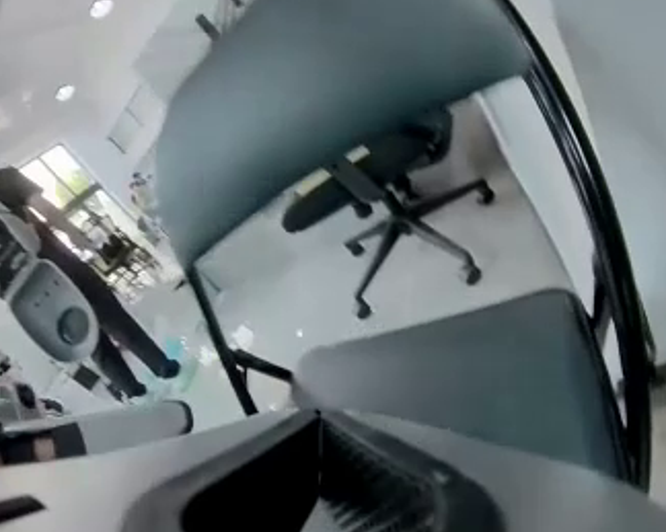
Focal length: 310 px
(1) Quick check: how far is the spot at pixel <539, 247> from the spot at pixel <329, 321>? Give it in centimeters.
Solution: 75.1 centimeters
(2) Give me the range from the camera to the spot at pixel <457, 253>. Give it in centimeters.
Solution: 86.6 centimeters
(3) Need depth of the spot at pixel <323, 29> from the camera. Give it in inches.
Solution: 8.6 inches
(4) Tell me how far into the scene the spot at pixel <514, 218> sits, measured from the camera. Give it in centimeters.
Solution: 90.9 centimeters
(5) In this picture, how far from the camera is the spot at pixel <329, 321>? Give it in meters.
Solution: 1.167 meters
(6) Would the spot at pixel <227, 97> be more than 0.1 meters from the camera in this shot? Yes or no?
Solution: yes
